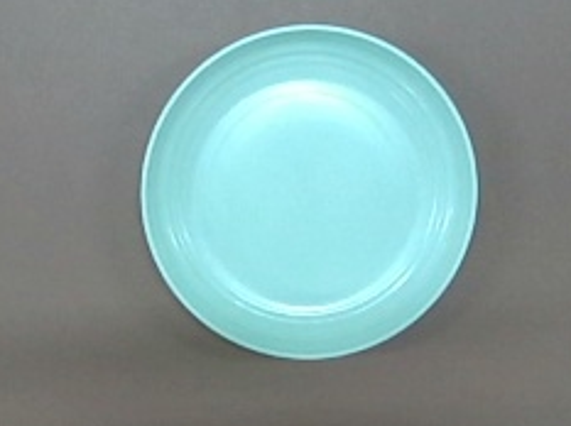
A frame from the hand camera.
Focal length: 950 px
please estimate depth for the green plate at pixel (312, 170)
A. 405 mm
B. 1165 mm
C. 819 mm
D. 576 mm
D.

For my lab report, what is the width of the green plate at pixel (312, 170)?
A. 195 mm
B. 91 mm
A.

